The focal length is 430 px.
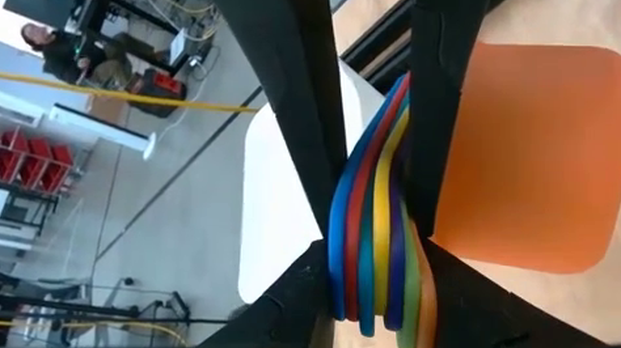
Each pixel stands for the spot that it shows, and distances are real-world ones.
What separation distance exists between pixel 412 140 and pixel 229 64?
346.7 centimetres

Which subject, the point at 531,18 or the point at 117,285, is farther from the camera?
the point at 117,285

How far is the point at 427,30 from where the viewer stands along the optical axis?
0.081 meters

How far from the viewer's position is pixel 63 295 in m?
2.940

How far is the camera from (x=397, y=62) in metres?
0.387

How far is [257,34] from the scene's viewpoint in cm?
8.7

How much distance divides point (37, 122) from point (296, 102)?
5.603 meters

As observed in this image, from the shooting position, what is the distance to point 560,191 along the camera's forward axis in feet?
0.366

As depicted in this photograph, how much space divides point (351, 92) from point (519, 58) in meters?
0.235

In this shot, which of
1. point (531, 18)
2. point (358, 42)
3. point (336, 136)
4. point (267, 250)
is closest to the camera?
point (336, 136)

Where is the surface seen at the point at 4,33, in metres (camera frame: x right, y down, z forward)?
(-2.739, -1.262, 4.005)

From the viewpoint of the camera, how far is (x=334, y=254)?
88mm

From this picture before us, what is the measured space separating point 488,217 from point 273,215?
0.890ft

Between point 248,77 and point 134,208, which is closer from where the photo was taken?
point 248,77

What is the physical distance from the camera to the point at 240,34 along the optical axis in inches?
3.48

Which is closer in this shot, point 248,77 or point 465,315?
point 465,315

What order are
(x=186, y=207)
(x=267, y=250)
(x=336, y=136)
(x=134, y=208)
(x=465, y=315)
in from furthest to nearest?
(x=134, y=208)
(x=186, y=207)
(x=267, y=250)
(x=336, y=136)
(x=465, y=315)

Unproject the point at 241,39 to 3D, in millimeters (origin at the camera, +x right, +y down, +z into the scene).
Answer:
(-14, -27, 89)

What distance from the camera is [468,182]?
0.114 meters

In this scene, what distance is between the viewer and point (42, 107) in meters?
4.678

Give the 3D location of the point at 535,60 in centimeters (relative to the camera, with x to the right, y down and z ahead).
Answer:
(6.5, -3.3, 11.9)

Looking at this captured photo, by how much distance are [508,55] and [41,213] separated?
584.4 centimetres

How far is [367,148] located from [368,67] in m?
0.343
